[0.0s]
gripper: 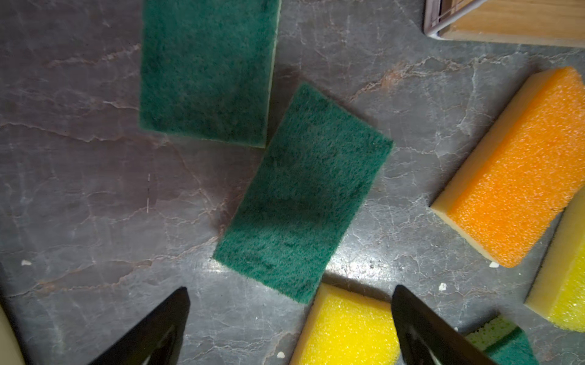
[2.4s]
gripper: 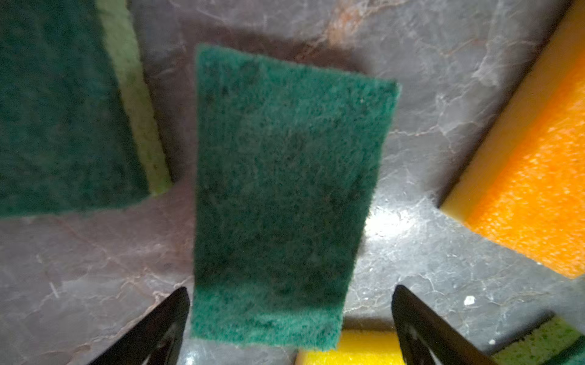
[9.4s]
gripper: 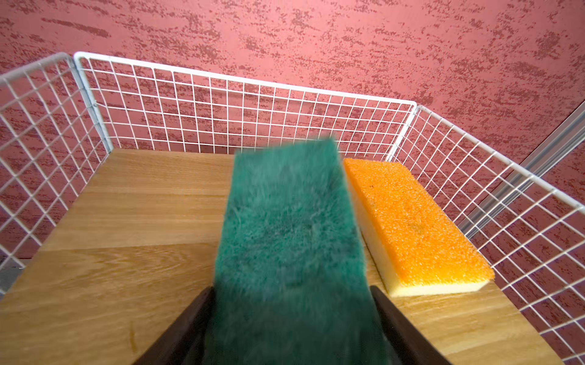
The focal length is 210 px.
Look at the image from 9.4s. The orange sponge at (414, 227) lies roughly 4 inches from the fingertips.
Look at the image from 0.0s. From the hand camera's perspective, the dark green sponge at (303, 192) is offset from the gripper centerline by 1 inch up.
